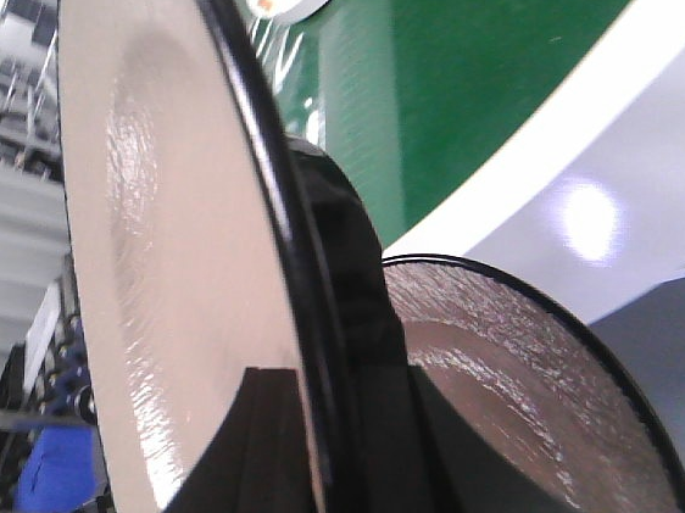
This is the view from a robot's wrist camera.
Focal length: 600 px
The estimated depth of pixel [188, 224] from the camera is 18 centimetres.
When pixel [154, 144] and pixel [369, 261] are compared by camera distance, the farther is pixel [154, 144].
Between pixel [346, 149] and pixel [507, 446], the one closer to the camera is pixel [507, 446].
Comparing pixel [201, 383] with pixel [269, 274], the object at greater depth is pixel [201, 383].
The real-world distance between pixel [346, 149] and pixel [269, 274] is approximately 65 centimetres.
